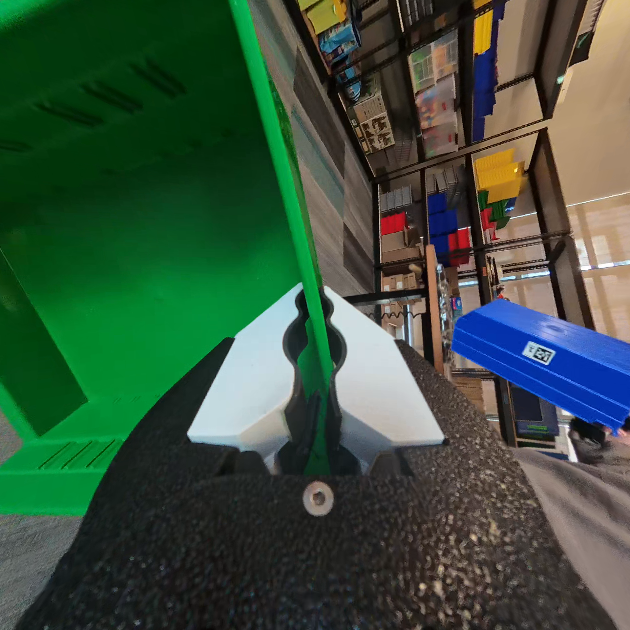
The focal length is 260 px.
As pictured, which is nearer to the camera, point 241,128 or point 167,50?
point 167,50

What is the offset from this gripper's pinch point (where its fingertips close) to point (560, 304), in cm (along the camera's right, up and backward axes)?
(256.9, 9.3, -260.9)

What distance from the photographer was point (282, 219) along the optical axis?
0.586ft

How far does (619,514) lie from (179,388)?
49.7 centimetres

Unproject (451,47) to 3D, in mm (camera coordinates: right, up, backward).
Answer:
(1078, 2102, -2079)

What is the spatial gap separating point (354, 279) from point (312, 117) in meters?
1.370

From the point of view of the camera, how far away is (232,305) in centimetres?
20.0

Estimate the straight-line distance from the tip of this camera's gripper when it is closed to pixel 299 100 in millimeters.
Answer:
2314

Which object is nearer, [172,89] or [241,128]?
[172,89]

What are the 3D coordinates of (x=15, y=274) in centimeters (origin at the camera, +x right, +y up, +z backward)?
(-23.3, 3.2, -20.6)

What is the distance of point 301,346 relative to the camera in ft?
0.360

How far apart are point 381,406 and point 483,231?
3298mm

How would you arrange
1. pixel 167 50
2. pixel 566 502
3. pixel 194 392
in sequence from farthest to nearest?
pixel 566 502, pixel 167 50, pixel 194 392

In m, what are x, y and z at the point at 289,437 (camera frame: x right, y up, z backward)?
(-0.007, -0.034, -0.072)

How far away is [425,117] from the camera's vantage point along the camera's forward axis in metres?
2.556

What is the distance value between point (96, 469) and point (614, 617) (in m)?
0.412

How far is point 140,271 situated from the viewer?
0.199m

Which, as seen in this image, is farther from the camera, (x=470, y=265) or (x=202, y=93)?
(x=470, y=265)

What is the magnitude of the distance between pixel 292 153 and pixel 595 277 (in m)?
3.975

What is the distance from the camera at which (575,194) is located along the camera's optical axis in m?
2.975

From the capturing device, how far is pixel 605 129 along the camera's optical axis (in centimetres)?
297.6

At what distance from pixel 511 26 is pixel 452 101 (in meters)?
0.889

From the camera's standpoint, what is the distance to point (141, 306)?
20.7cm

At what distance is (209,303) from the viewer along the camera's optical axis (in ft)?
0.660

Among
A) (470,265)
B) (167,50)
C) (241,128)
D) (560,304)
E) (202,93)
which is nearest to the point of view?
(167,50)

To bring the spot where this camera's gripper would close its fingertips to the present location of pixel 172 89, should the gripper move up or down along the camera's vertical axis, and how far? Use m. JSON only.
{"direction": "up", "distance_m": 0.095}

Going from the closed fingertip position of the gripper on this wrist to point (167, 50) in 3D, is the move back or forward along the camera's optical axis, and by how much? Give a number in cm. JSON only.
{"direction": "back", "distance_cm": 4.2}
